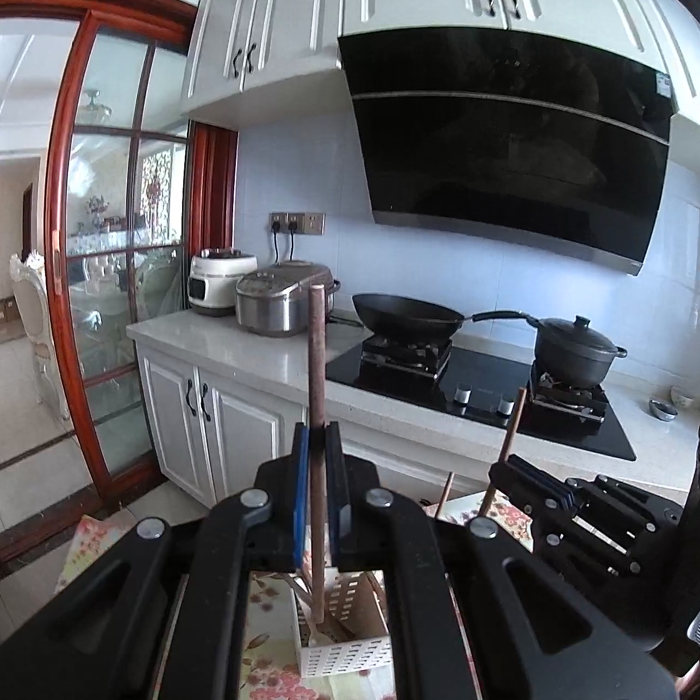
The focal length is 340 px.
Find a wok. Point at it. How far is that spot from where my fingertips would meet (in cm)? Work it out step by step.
Where the fingertips would meet: at (316, 438), depth: about 13.1 cm
Wok: at (404, 320), depth: about 75.8 cm
Forward = object depth - fingertip depth = 75.8 - 13.1 = 62.7 cm
Right of the fingertips: about 20.2 cm
Down from the fingertips: about -10.4 cm
Distance = sqrt(forward^2 + right^2 + down^2) = sqrt(62.7^2 + 20.2^2 + (-10.4)^2) = 66.7 cm
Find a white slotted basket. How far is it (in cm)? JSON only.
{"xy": [352, 602], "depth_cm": 26.6}
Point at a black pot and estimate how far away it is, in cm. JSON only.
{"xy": [573, 352], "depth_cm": 59.9}
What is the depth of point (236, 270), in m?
1.200
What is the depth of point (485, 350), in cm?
102.2
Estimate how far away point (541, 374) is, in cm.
70.1
